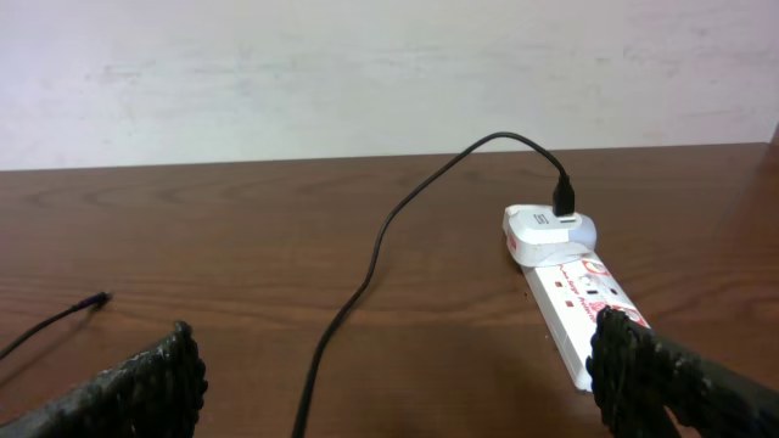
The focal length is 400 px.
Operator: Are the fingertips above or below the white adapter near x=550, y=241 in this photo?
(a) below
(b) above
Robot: (a) below
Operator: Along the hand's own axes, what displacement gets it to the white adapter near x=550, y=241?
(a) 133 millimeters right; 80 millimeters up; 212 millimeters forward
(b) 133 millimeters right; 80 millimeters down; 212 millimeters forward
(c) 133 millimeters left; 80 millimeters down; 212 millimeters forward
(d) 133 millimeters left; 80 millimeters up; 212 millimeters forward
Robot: (b) 133 millimeters right; 80 millimeters down; 212 millimeters forward
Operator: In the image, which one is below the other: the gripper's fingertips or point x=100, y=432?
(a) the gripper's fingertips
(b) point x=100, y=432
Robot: (b) point x=100, y=432
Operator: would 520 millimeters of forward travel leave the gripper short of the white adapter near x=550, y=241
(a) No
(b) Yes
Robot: (a) No
